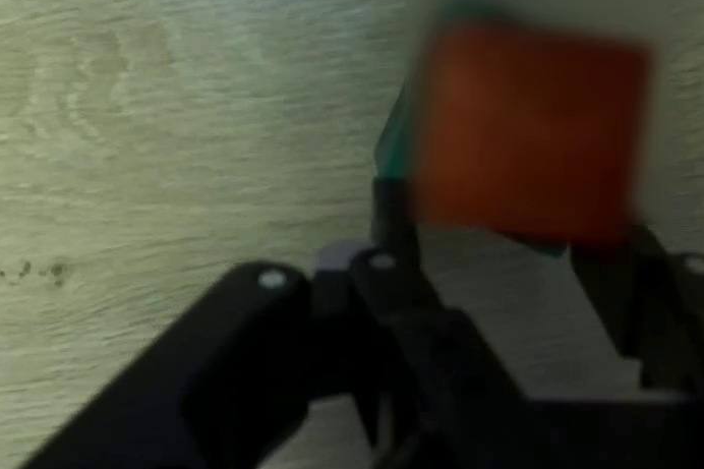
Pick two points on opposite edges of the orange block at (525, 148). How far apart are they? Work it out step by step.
Real size: about 4.2 cm
Opposite edges: (514, 235), (542, 28)
Apparent size = sqrt((542 - 514)^2 + (235 - 28)^2) = 209 px
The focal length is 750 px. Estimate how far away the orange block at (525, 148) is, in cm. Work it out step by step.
Distance from the camera = focal length * real size / apparent size = 750 * 4.2 / 209 = 15.1 cm
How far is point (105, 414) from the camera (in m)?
0.089
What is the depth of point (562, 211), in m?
0.151
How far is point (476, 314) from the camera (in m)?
0.237
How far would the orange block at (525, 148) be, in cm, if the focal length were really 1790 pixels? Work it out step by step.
Distance from the camera = focal length * real size / apparent size = 1790 * 4.2 / 209 = 36.0 cm
